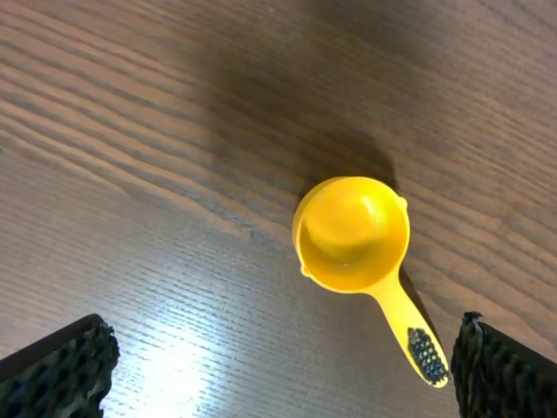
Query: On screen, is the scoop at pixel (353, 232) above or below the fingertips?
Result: above
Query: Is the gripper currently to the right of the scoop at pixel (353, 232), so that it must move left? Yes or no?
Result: no
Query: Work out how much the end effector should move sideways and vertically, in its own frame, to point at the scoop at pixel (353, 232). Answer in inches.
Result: 1.6 in to the right and 1.7 in down
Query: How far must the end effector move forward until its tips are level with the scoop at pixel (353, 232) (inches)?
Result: about 5.2 in
